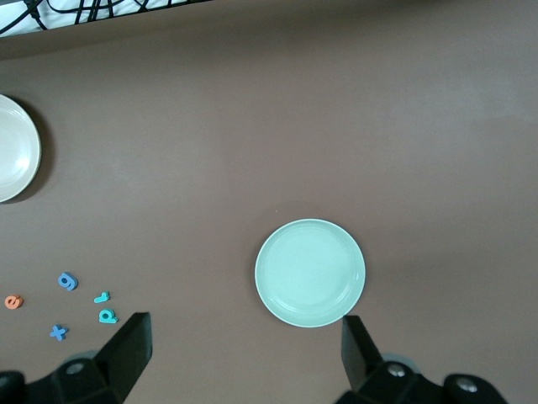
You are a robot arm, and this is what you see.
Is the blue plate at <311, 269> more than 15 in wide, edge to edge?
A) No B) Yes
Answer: A
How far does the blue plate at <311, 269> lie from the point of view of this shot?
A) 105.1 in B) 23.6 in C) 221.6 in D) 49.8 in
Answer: B
